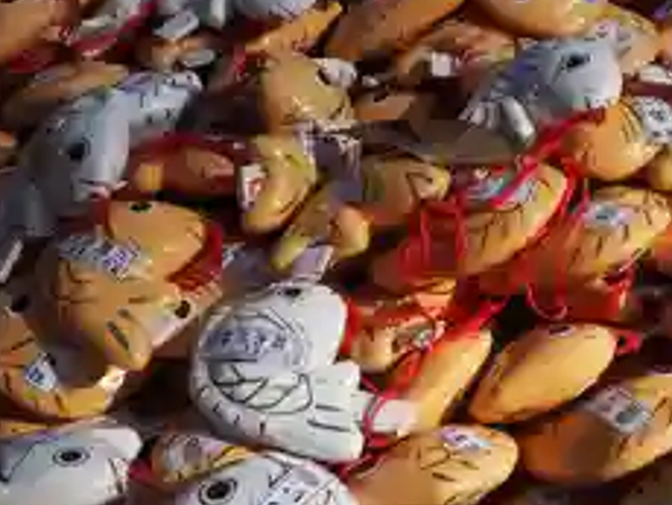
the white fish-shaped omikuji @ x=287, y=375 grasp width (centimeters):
6.9
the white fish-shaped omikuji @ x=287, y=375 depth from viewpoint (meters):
0.848
